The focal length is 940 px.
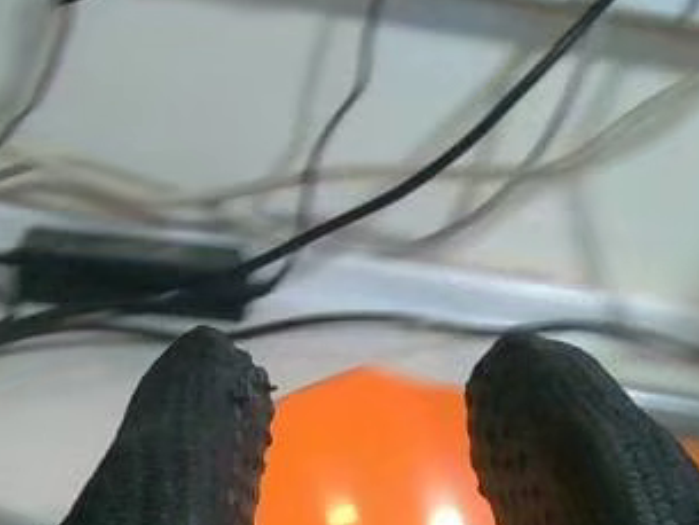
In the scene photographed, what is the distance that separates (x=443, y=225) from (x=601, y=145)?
0.352ft

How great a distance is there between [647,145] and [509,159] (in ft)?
0.279

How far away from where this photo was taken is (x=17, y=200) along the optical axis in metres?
0.560

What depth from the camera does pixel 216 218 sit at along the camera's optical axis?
56.2cm

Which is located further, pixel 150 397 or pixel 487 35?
pixel 487 35

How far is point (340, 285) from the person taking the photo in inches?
22.92

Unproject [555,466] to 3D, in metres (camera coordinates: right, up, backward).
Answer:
(0.017, -0.017, -0.078)

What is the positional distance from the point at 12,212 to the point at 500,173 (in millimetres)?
301

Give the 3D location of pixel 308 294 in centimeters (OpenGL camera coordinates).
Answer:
(-2.6, -2.1, -57.6)

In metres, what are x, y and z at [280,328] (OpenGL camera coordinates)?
(-0.040, -0.040, -0.538)

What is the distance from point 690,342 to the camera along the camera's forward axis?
602 mm

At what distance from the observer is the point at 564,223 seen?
23.41 inches

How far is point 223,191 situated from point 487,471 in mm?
473

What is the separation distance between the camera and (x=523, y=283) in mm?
602

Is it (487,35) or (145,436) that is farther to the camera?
(487,35)

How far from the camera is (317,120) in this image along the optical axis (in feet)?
1.838

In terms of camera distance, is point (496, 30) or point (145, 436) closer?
point (145, 436)

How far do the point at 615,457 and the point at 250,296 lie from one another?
47.0 centimetres

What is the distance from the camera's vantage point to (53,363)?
0.439 meters

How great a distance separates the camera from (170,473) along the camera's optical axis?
2.81 inches

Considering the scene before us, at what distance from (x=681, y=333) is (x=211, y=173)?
12.47 inches
